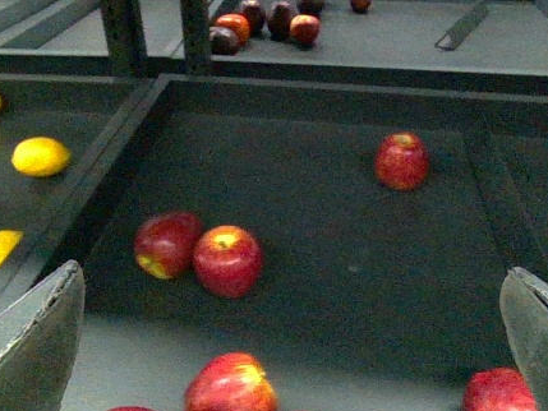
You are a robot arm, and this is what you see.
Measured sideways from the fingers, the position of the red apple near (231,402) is 1.0 inches to the left.
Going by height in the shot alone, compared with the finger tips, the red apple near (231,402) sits lower.
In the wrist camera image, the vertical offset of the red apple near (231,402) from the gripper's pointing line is 12.8 inches down.
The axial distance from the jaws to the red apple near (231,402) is 8.0 inches.
